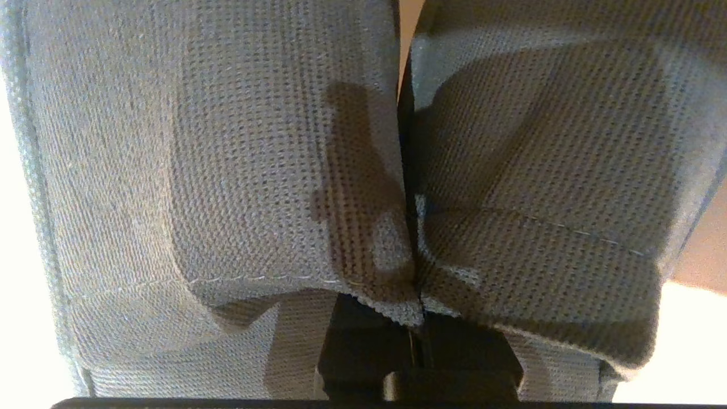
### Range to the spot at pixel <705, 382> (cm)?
28.4 centimetres

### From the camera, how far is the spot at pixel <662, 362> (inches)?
11.3 inches

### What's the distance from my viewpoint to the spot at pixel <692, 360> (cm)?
28.3 centimetres

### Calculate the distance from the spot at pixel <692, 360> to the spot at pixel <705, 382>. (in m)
0.020 metres

